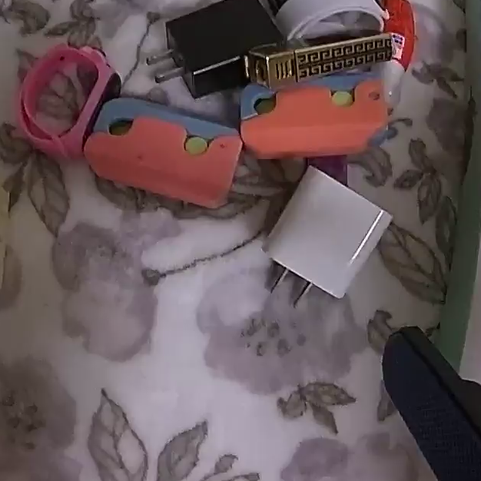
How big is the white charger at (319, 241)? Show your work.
Actual size ≈ 4.2 cm
Edge pixels: (299, 275), (352, 190)
Size in pixels = sqrt((352 - 299)^2 + (275 - 190)^2) = 100 px
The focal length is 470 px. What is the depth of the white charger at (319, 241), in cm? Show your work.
Depth = focal length * actual size / size in pixels = 470 * 4.2 / 100 = 19.7 cm
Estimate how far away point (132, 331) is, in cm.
20.6
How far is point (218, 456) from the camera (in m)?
0.186
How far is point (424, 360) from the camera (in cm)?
8.9
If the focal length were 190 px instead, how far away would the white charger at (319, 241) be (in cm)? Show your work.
Depth = focal length * actual size / size in pixels = 190 * 4.2 / 100 = 8.0 cm
